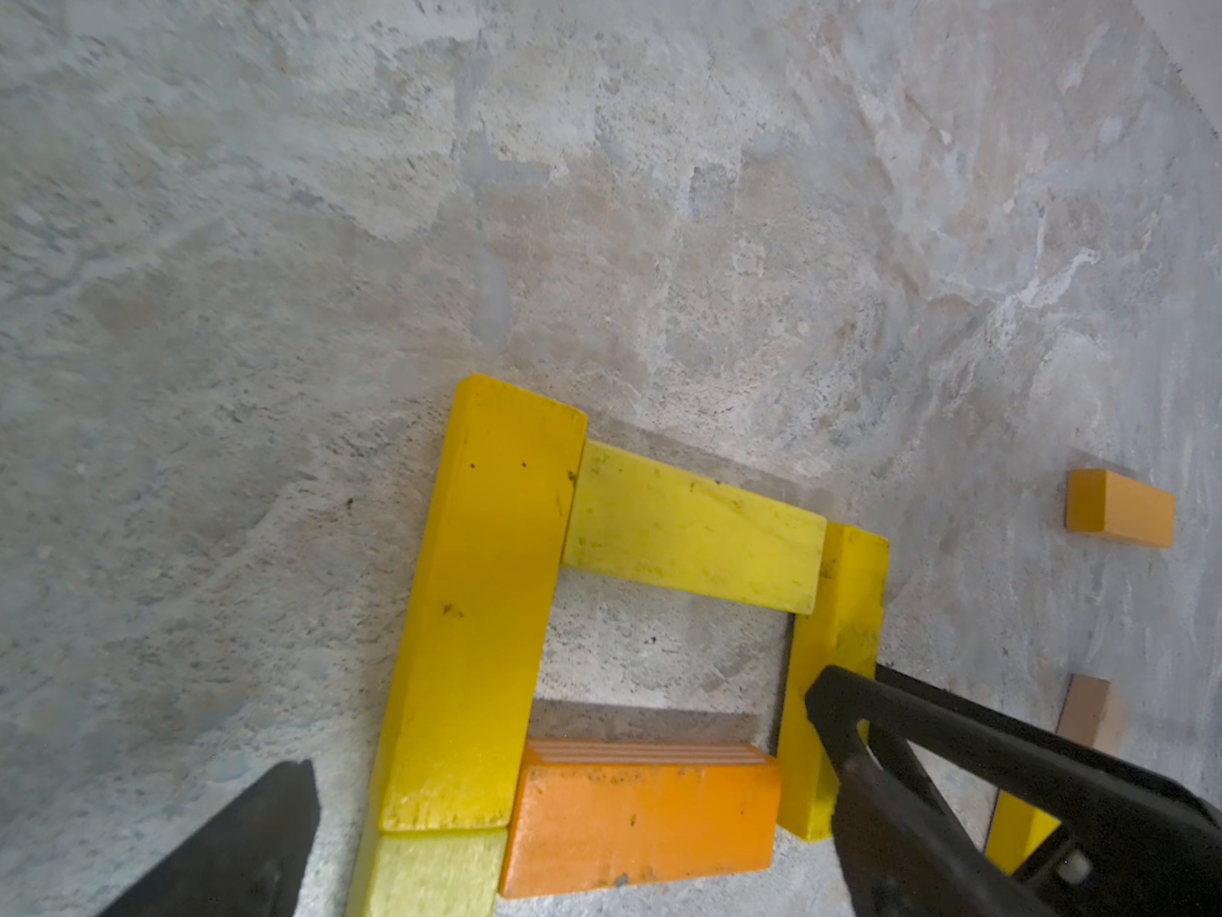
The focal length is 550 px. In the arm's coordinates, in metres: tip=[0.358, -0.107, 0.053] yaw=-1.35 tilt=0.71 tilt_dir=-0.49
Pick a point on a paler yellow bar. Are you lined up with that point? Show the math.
Paler yellow bar: at (664, 527)
Where the gripper would land if lowered vertically: (515, 723)
Offset right in the image ~ 0.039 m
Offset up in the image ~ 0.038 m
Image right, in the arm's axes = (cos(yaw), sin(yaw)) = (cos(-1.35), sin(-1.35)) = (0.219, -0.976)
Image up, in the arm's axes = (-sin(yaw), cos(yaw)) = (0.976, 0.219)
Move = offset right * image right + offset up * image up = 0.039 * (0.219, -0.976) + 0.038 * (0.976, 0.219) = (0.046, -0.030) m
Target = tip + move = (0.358, -0.107) + (0.046, -0.030) = (0.404, -0.137) m
Distance to move = sqrt(0.046**2 + (-0.030)**2) = 0.055 m
Lined up (within 0.02 m)? 0.055 >= 0.02, so no
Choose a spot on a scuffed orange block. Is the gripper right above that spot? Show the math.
Scuffed orange block: at (1120, 510)
Where the gripper would land if lowered vertically: (515, 723)
Offset right in the image ~ 0.315 m
Offset up in the image ~ 0.039 m
Image right, in the arm's axes = (cos(yaw), sin(yaw)) = (cos(-1.35), sin(-1.35)) = (0.219, -0.976)
Image up, in the arm's axes = (-sin(yaw), cos(yaw)) = (0.976, 0.219)
Move = offset right * image right + offset up * image up = 0.315 * (0.219, -0.976) + 0.039 * (0.976, 0.219) = (0.107, -0.299) m
Target = tip + move = (0.358, -0.107) + (0.107, -0.299) = (0.465, -0.406) m
Distance to move = sqrt(0.107**2 + (-0.299)**2) = 0.318 m
Lined up (within 0.02 m)? 0.318 >= 0.02, so no
